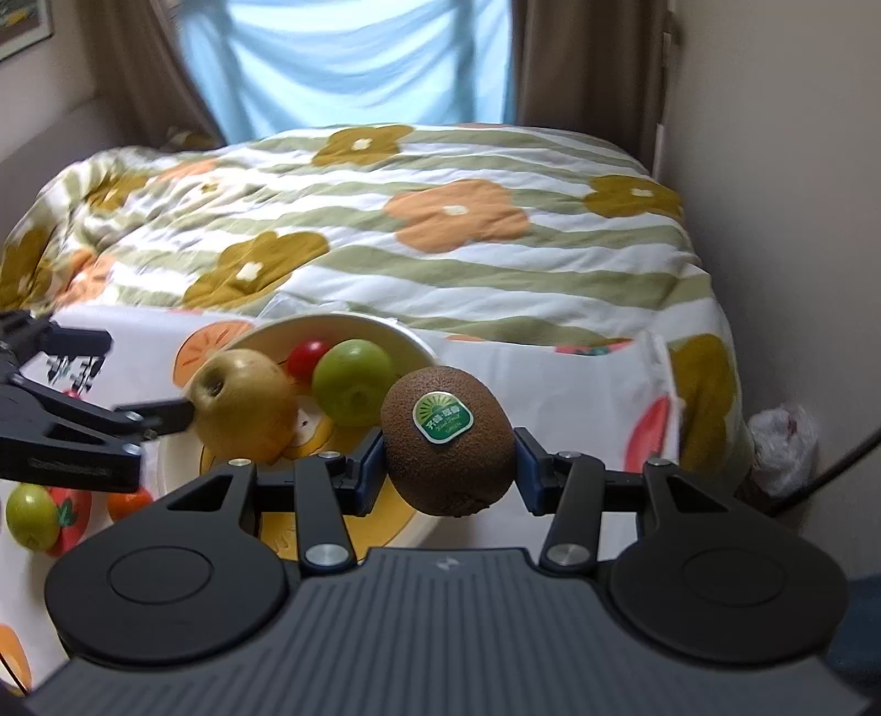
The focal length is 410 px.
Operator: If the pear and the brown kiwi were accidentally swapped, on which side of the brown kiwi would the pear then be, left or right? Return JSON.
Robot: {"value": "right"}
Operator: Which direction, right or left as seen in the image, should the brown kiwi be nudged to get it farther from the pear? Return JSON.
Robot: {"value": "right"}
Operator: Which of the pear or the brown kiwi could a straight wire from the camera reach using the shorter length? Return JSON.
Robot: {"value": "the brown kiwi"}
